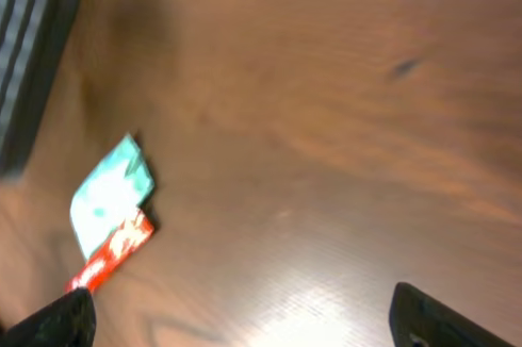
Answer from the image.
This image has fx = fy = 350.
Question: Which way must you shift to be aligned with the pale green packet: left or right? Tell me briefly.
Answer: For alignment with the pale green packet, the direction of travel is left.

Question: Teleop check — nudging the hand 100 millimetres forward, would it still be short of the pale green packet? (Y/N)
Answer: Y.

